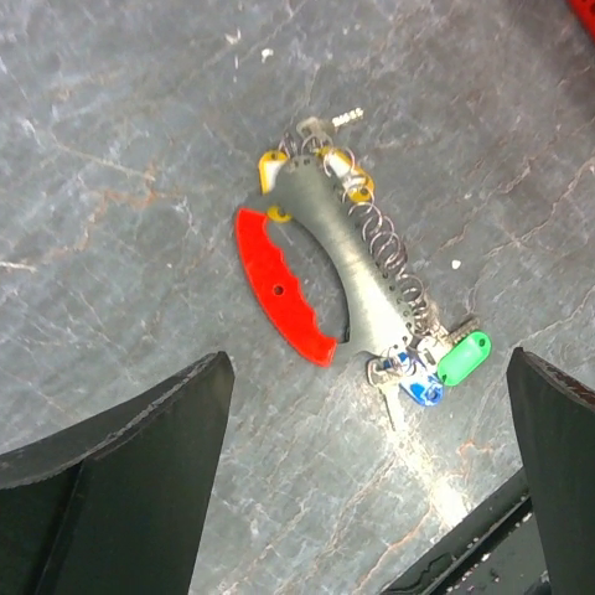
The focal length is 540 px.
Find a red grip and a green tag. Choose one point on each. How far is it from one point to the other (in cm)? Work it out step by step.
Red grip: pixel (274, 284), depth ≈ 35.1 cm
Green tag: pixel (467, 353), depth ≈ 38.5 cm
Offset in the image plane ≈ 14.1 cm
Depth offset = 38.5 - 35.1 = 3.4 cm
Distance = sqrt(offset in the image plane^2 + depth offset^2) = sqrt(14.1^2 + 3.4^2) = 14.5 cm
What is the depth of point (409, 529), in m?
0.36
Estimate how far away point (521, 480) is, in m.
0.39
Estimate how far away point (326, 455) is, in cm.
35.0
